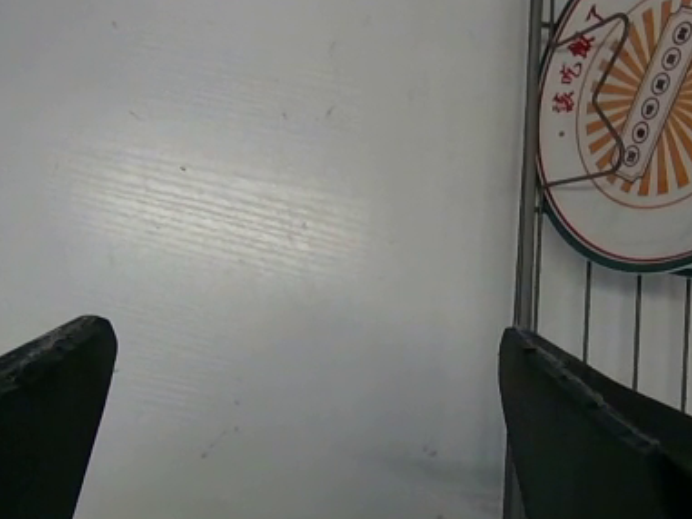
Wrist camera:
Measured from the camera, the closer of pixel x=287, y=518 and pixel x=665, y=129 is pixel x=665, y=129.
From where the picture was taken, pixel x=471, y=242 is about 0.430 meters away.
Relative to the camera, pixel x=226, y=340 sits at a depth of 0.422 meters.
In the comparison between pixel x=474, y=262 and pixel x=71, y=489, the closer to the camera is pixel x=71, y=489.
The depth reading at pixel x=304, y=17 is 0.431 meters.
